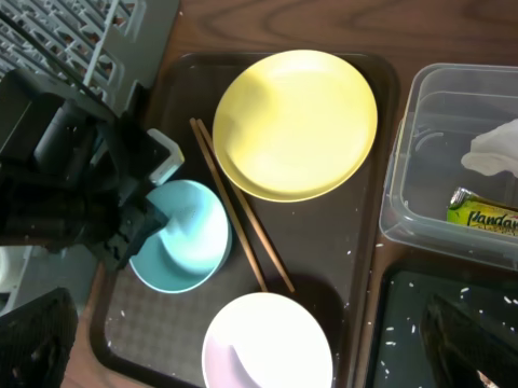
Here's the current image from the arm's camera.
<question>Fingers open to 0.4 meters. Is the yellow plate @ <296, 113> narrow enough for them?</question>
<answer>yep</answer>
<question>For moving the white bowl @ <267, 350> to the yellow plate @ <296, 113>, state the direction in the image: up or down.</question>
<answer>up</answer>
